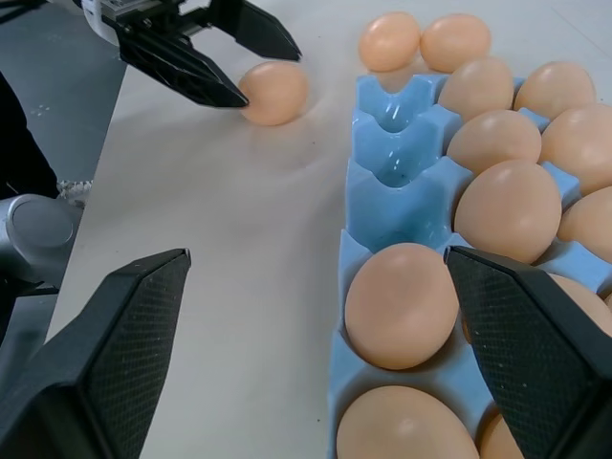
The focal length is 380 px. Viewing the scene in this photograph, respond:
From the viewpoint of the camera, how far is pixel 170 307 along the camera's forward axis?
88 millimetres

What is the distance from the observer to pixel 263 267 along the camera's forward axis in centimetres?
19.7

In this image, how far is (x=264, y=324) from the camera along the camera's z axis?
0.583ft

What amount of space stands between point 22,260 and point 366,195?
1.163 ft

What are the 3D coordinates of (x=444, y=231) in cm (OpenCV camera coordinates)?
(6.5, 0.2, 17.1)

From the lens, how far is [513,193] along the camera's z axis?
15.4 cm

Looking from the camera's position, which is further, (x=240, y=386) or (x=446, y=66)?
(x=446, y=66)

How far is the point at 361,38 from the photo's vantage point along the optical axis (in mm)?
288

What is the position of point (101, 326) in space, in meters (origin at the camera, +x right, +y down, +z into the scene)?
(-0.033, 0.016, 0.062)

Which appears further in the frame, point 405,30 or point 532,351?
point 405,30

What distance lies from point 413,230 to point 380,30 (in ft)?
0.565

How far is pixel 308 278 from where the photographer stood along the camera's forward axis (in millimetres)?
191

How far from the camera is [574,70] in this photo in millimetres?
210

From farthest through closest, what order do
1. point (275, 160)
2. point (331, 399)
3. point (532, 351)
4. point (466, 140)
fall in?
1. point (275, 160)
2. point (466, 140)
3. point (331, 399)
4. point (532, 351)

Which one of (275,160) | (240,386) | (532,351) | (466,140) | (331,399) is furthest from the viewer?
(275,160)

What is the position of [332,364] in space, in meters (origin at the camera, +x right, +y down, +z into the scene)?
(0.011, 0.049, 0.133)

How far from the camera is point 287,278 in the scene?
0.192m

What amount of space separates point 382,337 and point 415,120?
0.133 metres

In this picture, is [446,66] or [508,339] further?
[446,66]

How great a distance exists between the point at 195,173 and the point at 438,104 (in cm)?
15.4

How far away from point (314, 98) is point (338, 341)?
204 mm

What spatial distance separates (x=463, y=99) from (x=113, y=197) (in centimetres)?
22.3

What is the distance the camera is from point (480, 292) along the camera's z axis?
0.280 feet
